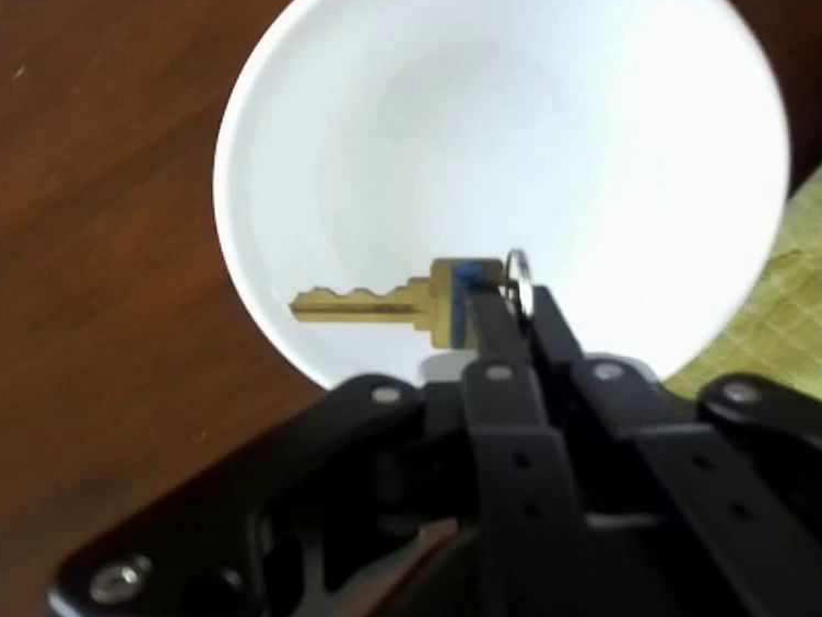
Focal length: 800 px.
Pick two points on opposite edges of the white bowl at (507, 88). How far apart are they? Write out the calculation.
True size ~ 12.7 cm
Edges: (215, 156), (786, 137)
Size in pixels = sqrt((786 - 215)**2 + (156 - 137)**2) = 571 px
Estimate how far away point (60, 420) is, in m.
0.27
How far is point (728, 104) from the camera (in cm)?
18.1
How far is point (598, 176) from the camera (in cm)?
21.1
